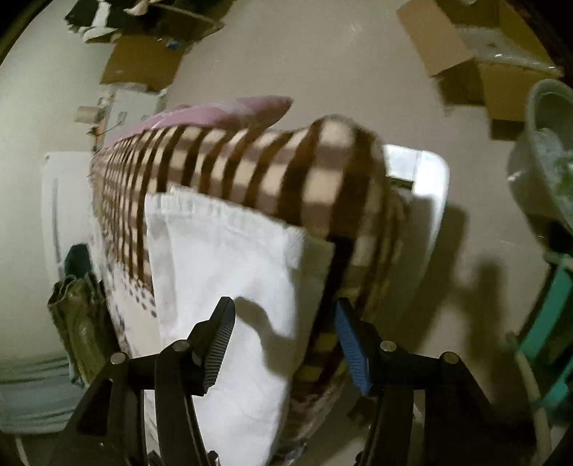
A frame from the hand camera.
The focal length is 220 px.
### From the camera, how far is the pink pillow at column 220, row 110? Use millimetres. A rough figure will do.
Roughly 247 mm.

